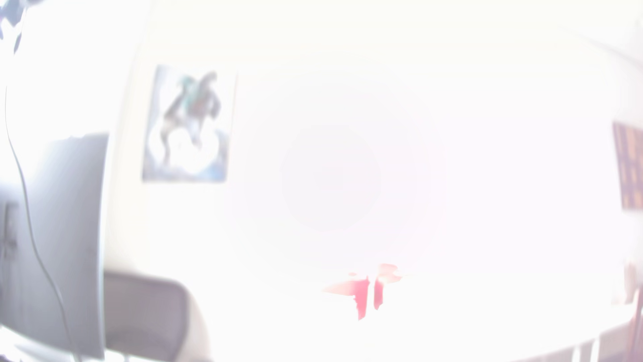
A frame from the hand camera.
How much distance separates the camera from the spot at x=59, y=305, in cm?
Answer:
60.7 cm
